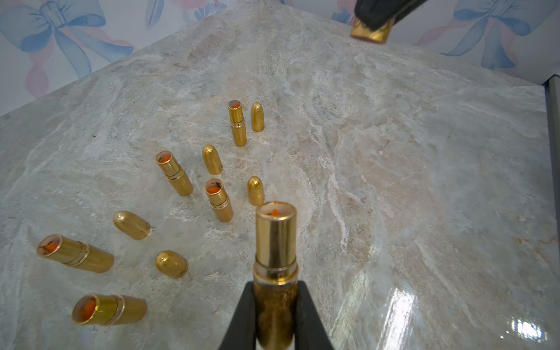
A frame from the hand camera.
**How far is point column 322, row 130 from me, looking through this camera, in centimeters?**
33.4 centimeters from the camera.

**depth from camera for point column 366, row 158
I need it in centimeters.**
Roughly 30.6 centimeters from the viewpoint.

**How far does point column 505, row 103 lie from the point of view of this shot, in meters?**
About 0.364 meters from the camera.

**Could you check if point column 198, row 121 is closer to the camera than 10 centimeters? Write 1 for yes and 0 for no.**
0

